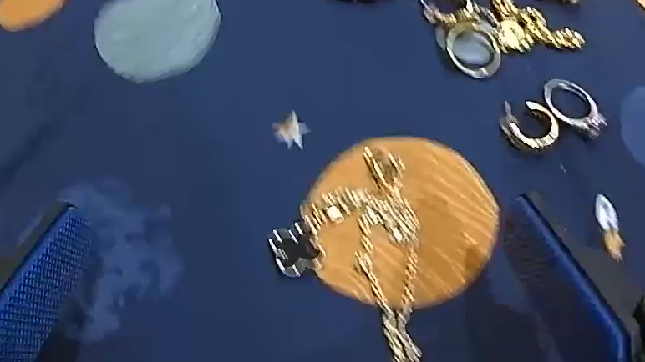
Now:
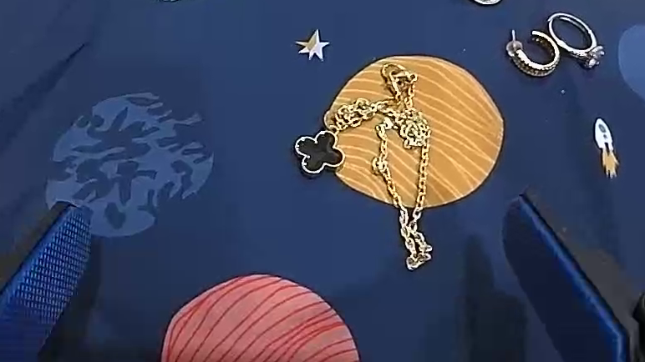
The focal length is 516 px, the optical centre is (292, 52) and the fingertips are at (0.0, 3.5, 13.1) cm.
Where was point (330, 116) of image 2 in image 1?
[308, 207]
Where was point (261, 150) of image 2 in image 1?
[233, 248]
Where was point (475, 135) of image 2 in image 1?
[467, 223]
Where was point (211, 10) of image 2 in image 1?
[184, 91]
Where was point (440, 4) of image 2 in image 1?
[428, 78]
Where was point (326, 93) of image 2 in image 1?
[304, 181]
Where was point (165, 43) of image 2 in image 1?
[135, 128]
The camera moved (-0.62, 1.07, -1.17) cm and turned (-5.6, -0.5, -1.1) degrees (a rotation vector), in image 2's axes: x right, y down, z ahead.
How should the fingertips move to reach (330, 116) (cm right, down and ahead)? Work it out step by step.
Match in image 1: (308, 207)
Lens distortion: too large to triangulate
Estimated depth ~ 15.4 cm
Right of the camera = (x - centre x) * depth / focal length = (330 - 292) * 15.4 / 516 = 1.1 cm
Down from the camera = (y - centre y) * depth / focal length = (116 - 52) * 15.4 / 516 = 1.9 cm
Offset = (right, down, depth) - fingertips = (1.1, 1.9, 15.4) - (0.0, 3.5, 13.1) = (1.1, -1.6, 2.3) cm
Would closing now pinch that exact spot? no
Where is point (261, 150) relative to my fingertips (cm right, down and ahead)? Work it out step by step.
Match in image 1: (233, 248)
Lens distortion: too large to triangulate
Estimated depth ~ 14.7 cm
Right of the camera = (x - centre x) * depth / focal length = (261 - 292) * 14.7 / 516 = -0.9 cm
Down from the camera = (y - centre y) * depth / focal length = (150 - 52) * 14.7 / 516 = 2.8 cm
Offset = (right, down, depth) - fingertips = (-0.9, 2.8, 14.7) - (0.0, 3.5, 13.1) = (-0.9, -0.7, 1.6) cm
Would closing now pinch that exact spot? no
